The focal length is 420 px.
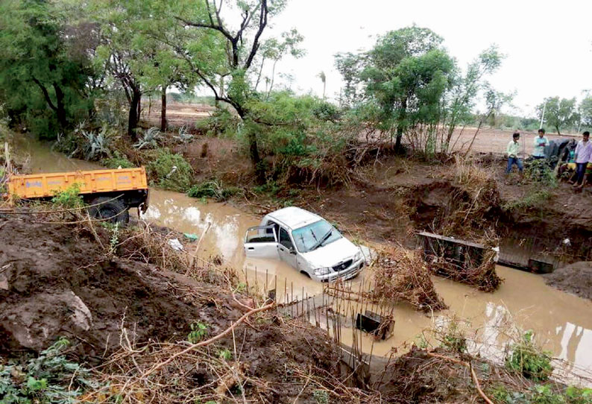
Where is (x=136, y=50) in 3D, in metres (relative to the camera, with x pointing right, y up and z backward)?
(-7.74, 7.38, -20.42)

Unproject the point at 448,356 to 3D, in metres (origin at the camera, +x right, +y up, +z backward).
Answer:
(2.02, -2.05, -5.56)

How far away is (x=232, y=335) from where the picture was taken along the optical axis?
17.5 feet

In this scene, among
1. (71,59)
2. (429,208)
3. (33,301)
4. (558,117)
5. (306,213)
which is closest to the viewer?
(33,301)

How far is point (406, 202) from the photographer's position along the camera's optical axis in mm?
14445

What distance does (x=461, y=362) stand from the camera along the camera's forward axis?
523 cm

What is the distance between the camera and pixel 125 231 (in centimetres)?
855

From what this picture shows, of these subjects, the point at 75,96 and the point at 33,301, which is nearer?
the point at 33,301

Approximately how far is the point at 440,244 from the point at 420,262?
1.76 metres

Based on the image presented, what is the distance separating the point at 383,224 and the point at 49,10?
2159cm

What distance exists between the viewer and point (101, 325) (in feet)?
16.2

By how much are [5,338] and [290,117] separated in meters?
12.8

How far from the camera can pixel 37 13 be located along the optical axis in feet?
72.8

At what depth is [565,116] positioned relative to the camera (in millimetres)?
27969

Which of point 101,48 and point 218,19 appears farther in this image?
point 101,48

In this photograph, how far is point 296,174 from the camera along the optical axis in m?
17.9

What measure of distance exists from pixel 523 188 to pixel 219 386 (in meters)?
12.1

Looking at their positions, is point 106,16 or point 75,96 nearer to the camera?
point 106,16

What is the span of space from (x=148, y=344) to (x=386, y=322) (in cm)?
455

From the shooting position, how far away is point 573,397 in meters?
4.36

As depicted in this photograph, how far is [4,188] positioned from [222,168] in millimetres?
10667

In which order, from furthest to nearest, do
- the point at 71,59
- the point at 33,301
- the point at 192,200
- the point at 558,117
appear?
the point at 558,117, the point at 71,59, the point at 192,200, the point at 33,301

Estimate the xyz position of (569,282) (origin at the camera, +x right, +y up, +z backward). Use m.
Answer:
(6.74, -2.00, -10.35)
